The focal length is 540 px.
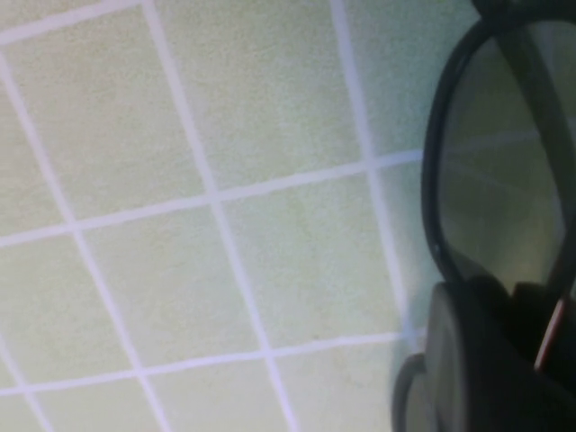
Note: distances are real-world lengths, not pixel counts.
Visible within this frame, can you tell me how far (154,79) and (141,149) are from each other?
1.8cm

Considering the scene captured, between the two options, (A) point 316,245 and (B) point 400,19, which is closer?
(B) point 400,19

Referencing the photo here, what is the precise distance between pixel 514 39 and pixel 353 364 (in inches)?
3.75

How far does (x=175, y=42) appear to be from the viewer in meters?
0.13

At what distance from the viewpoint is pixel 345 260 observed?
5.81 inches

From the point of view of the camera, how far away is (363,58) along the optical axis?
0.420 ft

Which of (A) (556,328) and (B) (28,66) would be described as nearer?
(A) (556,328)

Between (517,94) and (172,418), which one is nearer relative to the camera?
(517,94)

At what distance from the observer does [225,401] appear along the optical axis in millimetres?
170

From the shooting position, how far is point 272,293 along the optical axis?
15.4 cm

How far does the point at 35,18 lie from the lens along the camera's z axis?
13.2cm

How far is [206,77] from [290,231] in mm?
45

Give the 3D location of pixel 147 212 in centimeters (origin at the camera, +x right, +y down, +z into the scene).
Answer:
(-3.8, -0.4, 14.8)

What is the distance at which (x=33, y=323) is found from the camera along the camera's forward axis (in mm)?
165

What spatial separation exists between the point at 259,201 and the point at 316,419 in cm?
7.3

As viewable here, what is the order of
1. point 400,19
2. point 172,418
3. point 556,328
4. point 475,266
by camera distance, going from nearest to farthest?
point 556,328 → point 400,19 → point 475,266 → point 172,418

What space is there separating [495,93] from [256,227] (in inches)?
2.66

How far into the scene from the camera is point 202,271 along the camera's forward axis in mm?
153

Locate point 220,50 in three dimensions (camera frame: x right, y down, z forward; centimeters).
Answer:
(-1.6, -4.2, 13.0)

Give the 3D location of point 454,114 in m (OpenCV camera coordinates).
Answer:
(0.041, -0.027, 0.132)

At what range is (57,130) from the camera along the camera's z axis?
142mm

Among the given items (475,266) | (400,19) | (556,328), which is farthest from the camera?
(475,266)

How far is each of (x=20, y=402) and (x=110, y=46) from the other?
118 mm
